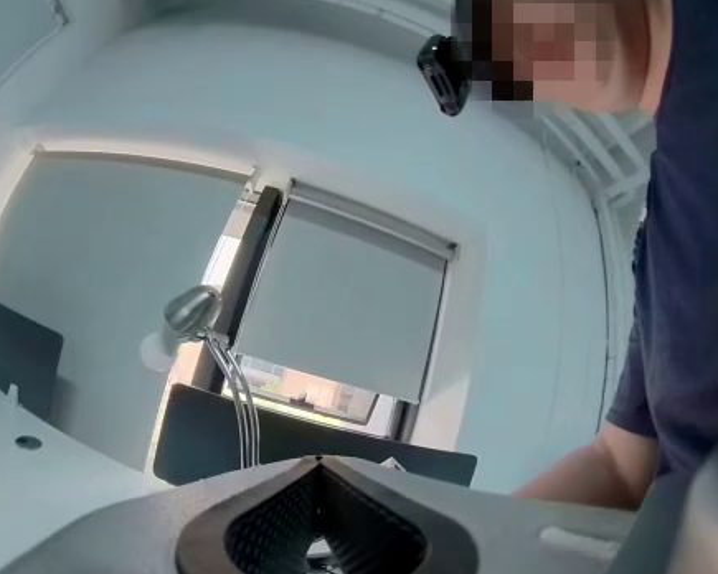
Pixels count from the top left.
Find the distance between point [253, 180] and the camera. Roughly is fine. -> Somewhere near 36in.
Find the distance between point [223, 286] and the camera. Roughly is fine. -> Somewhere near 32in.
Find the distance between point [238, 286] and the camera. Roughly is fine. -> Somewhere near 33in.
